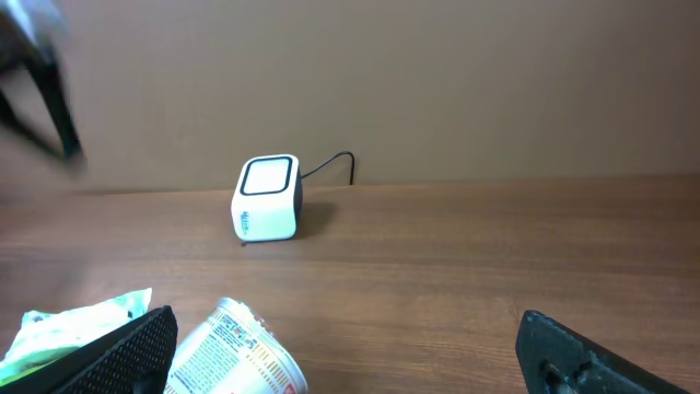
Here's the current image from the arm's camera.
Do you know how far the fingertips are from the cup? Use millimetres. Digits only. 166
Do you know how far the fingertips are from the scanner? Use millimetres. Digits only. 408
